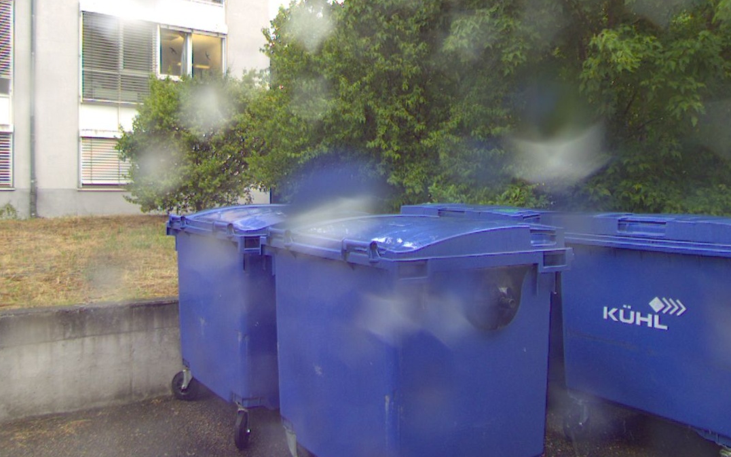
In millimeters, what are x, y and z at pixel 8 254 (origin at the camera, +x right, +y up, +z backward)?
(-4075, -299, -7223)

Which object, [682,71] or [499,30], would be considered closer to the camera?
[682,71]

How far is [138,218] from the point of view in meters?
12.5

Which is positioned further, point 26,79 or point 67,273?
point 26,79

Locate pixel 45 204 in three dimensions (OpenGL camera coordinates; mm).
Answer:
(-7899, 535, -15637)

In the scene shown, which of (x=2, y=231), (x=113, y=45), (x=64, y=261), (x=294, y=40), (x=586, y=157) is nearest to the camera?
(x=64, y=261)

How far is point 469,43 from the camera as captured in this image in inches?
294

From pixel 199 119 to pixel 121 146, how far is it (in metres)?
1.83

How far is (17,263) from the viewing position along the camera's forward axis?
655 cm

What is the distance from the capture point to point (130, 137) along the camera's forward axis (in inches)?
548

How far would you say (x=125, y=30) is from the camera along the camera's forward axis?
1679 cm

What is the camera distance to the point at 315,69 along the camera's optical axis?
30.4 feet

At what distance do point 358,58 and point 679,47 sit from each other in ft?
12.1

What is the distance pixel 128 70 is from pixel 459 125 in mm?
11683

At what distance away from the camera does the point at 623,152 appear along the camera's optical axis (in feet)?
26.7

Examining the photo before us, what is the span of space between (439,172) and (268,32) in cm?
344

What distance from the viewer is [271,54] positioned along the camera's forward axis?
906cm

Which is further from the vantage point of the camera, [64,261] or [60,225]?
[60,225]

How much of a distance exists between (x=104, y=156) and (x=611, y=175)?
12.7 metres

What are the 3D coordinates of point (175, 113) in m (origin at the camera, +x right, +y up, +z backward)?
(-3.97, 2.30, -13.49)

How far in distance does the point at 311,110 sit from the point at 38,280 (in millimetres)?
4339

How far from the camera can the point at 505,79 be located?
28.7 feet

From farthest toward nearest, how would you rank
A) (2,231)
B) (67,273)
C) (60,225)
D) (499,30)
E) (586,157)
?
1. (60,225)
2. (2,231)
3. (586,157)
4. (499,30)
5. (67,273)
